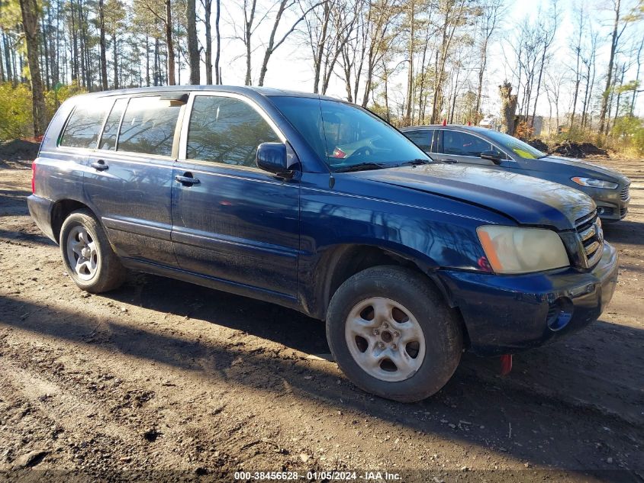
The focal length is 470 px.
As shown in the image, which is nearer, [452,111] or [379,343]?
[379,343]

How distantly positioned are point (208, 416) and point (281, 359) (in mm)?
789

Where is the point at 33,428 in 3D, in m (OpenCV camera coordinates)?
(-1.50, 0.97, 2.45)

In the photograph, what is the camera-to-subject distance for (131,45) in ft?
174

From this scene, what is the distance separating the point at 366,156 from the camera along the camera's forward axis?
3.40m

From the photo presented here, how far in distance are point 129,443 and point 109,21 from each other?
45185 millimetres

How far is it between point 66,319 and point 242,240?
1788 mm

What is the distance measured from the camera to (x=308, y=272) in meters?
3.01

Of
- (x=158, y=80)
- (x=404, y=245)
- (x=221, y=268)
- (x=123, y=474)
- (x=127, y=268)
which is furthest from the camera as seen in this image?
(x=158, y=80)

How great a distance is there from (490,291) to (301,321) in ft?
6.28

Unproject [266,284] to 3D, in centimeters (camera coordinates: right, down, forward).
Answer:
(-38, 30, 324)

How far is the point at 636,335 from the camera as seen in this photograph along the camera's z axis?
376cm

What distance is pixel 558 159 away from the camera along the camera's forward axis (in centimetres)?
770

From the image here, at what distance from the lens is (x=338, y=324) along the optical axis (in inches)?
113

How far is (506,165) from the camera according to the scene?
7307 millimetres

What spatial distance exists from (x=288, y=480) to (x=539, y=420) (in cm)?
144

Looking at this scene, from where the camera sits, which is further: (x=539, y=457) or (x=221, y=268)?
(x=221, y=268)

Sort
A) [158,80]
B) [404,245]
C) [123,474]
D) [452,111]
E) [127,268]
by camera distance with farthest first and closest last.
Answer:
[158,80], [452,111], [127,268], [404,245], [123,474]

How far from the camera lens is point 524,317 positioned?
2.37 m

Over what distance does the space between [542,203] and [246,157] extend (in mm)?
1936

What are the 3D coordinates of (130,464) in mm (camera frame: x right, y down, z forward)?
(-896, 1040, 2199)

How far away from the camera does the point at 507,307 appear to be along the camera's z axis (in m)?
2.38
